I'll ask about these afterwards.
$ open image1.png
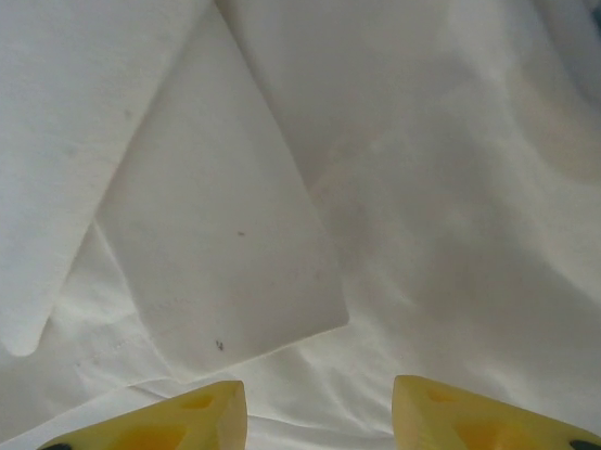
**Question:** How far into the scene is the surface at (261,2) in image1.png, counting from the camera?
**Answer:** The range from the camera to the surface at (261,2) in image1.png is 0.106m.

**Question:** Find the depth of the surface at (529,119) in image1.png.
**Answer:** Looking through the camera, the surface at (529,119) in image1.png is about 0.094m away.

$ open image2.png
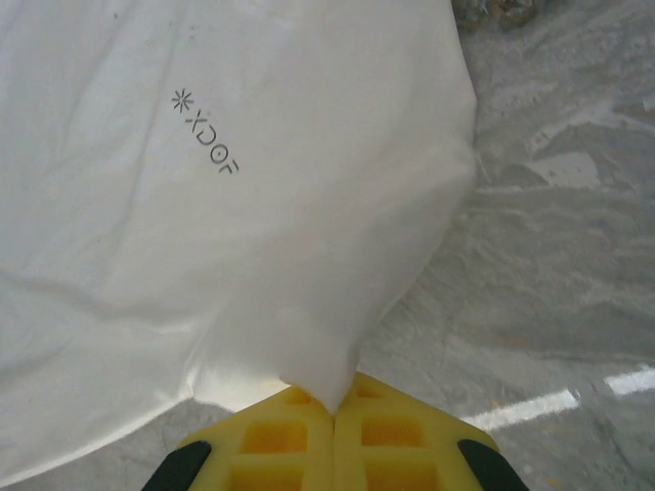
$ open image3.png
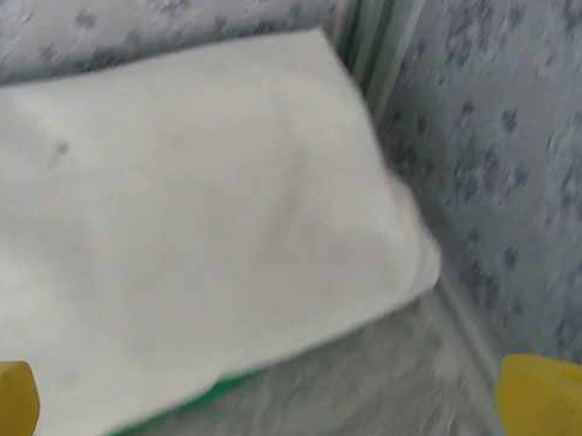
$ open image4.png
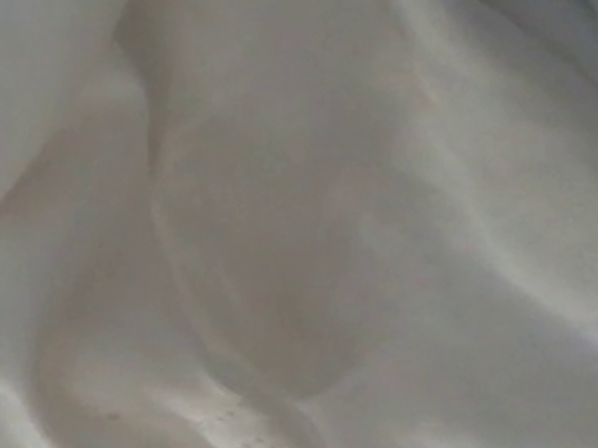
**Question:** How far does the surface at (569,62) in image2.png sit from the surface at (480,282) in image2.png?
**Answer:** The distance separating the surface at (480,282) in image2.png and the surface at (569,62) in image2.png is roughly 0.128m.

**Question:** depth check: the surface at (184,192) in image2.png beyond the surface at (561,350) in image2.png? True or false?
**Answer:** True

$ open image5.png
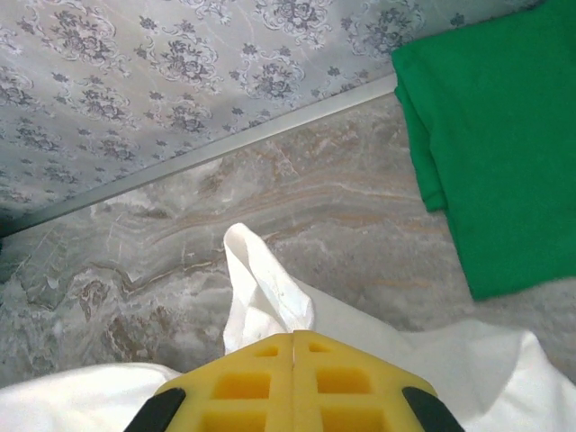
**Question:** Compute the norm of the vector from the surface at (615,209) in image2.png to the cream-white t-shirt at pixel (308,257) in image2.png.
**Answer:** The actual distance between the surface at (615,209) in image2.png and the cream-white t-shirt at pixel (308,257) in image2.png is close to 0.172m.

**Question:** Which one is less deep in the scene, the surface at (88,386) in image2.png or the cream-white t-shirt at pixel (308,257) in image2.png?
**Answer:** Between the surface at (88,386) in image2.png and the cream-white t-shirt at pixel (308,257) in image2.png, the one more in the foreground is the cream-white t-shirt at pixel (308,257) in image2.png.

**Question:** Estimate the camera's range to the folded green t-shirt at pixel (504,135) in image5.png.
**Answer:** The depth of the folded green t-shirt at pixel (504,135) in image5.png is 0.245m.

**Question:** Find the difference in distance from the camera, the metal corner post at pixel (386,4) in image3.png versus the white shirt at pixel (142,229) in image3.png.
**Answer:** From the camera, the metal corner post at pixel (386,4) in image3.png is more distant than the white shirt at pixel (142,229) in image3.png by 0.085m.

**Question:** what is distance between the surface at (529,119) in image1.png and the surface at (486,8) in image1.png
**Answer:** The actual distance between the surface at (529,119) in image1.png and the surface at (486,8) in image1.png is close to 0.026m.

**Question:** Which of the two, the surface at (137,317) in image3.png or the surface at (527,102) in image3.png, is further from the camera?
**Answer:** Given the surface at (137,317) in image3.png and the surface at (527,102) in image3.png, the farther one from the lens is the surface at (527,102) in image3.png.

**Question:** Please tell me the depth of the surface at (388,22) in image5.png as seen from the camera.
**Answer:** The z-distance from the camera to the surface at (388,22) in image5.png is 0.302m.

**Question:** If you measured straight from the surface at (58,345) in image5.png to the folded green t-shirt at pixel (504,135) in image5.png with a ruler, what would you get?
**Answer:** The actual distance between the surface at (58,345) in image5.png and the folded green t-shirt at pixel (504,135) in image5.png is close to 0.526m.

